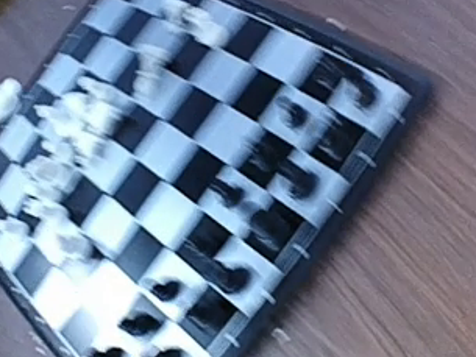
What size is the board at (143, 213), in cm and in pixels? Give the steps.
Real span ≈ 27.8 cm
Endpoints: (49, 344), (289, 12)
Span in pixels = √((289 - 49)² + (344 - 12)²) = 410 px
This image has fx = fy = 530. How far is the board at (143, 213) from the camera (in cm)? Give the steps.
Distance from the camera = focal length × real span / span in pixels = 530 × 27.8 / 410 = 35.9 cm
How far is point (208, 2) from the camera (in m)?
0.377
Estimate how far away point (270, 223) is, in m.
0.297
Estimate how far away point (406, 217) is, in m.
0.278
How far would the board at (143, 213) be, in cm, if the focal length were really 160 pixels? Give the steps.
Distance from the camera = focal length × real span / span in pixels = 160 × 27.8 / 410 = 10.8 cm
